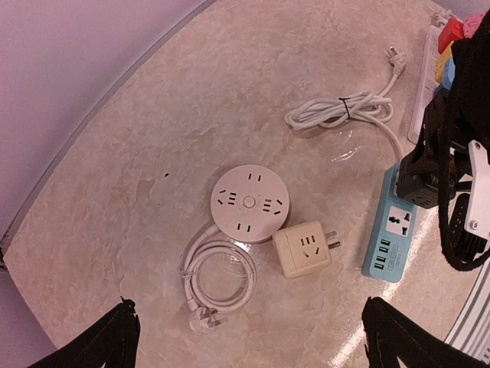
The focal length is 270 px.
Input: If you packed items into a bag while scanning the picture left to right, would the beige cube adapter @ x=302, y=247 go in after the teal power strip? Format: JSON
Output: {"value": "no"}
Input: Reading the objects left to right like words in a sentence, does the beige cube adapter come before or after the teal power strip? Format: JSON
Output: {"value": "before"}
